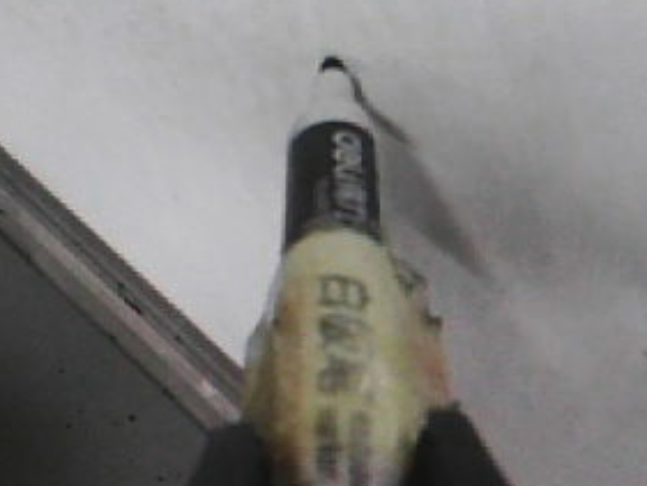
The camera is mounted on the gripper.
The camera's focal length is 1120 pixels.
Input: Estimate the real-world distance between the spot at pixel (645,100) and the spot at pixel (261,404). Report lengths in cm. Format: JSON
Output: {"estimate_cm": 7.5}
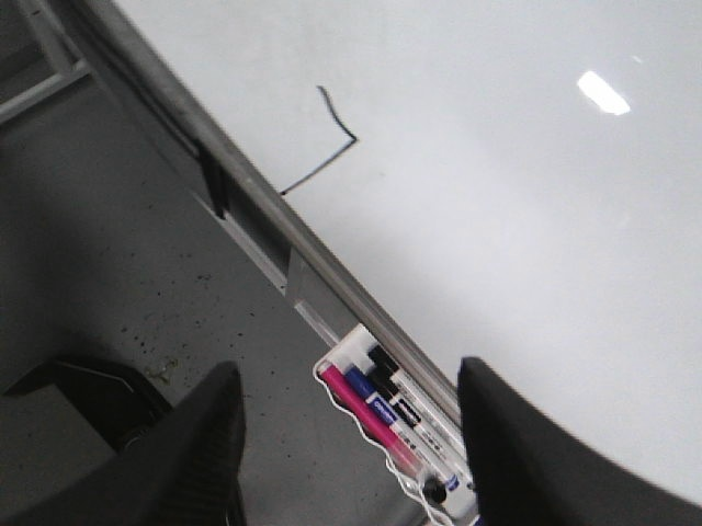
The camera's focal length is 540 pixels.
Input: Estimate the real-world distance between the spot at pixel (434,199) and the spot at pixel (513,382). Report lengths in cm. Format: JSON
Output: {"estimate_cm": 12.6}
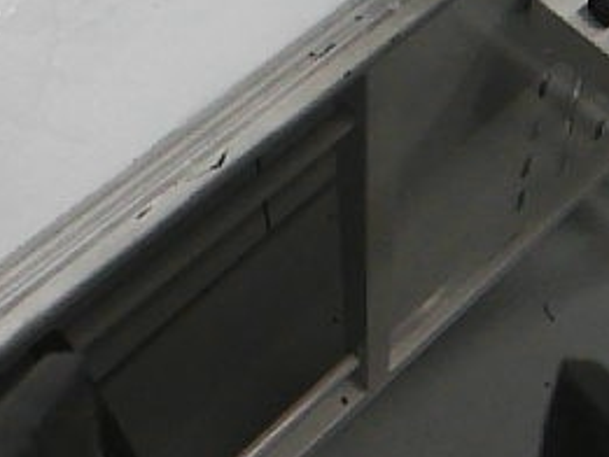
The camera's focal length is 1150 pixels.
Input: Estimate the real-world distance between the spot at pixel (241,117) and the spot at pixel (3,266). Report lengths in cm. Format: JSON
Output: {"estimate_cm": 7.6}
